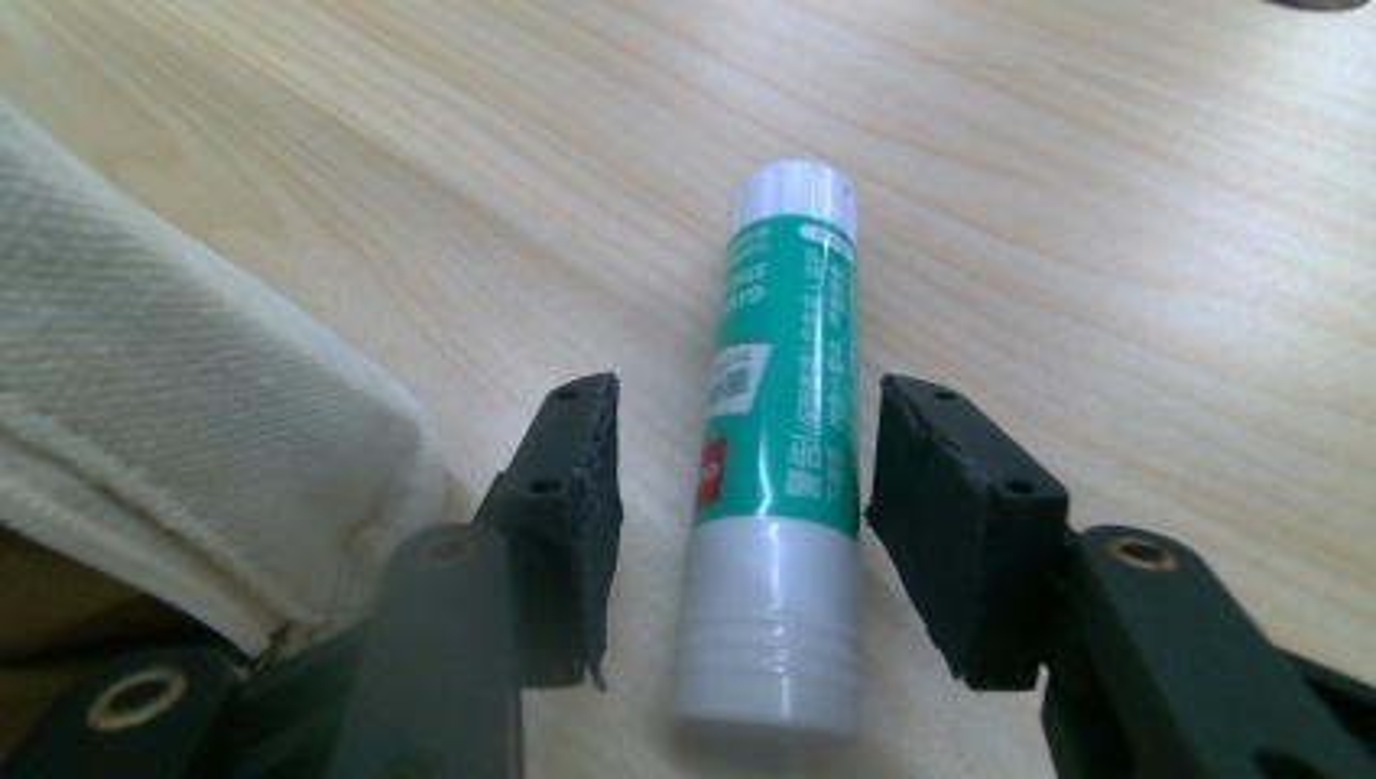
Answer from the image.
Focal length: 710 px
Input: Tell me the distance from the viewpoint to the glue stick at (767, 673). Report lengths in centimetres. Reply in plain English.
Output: The estimated depth of the glue stick at (767, 673) from the camera is 8.8 cm.
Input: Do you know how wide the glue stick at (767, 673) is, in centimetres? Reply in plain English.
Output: The glue stick at (767, 673) measures 2.0 cm across.
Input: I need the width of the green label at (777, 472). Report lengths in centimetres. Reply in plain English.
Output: The breadth of the green label at (777, 472) is about 2.0 cm.
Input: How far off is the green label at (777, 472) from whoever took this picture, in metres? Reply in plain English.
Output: The distance from the camera to the green label at (777, 472) is 0.089 m.
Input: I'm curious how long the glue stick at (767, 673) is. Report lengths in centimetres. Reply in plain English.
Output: At its longest, the glue stick at (767, 673) measures roughly 8.6 cm.
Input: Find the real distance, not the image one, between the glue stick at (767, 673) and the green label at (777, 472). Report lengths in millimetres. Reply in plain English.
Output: The distance separating the glue stick at (767, 673) and the green label at (777, 472) is roughly 25 mm.
